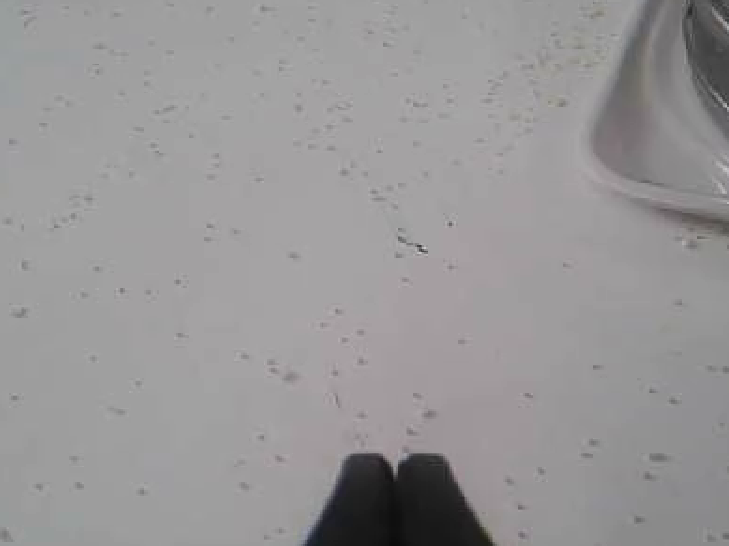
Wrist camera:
[request] the spot at <584, 258> further than 16 centimetres from cam
A: No
B: Yes
[reply] B
[request] Work out how far the spot at <135, 221> is from the camera's viewpoint.
A: 34.9 centimetres
B: 24.3 centimetres
C: 72.2 centimetres
D: 50.2 centimetres
[reply] A
[request] Quick one: depth of the spot at <537, 71>?
A: 58.5 centimetres
B: 88.4 centimetres
C: 25.6 centimetres
D: 38.7 centimetres
[reply] D
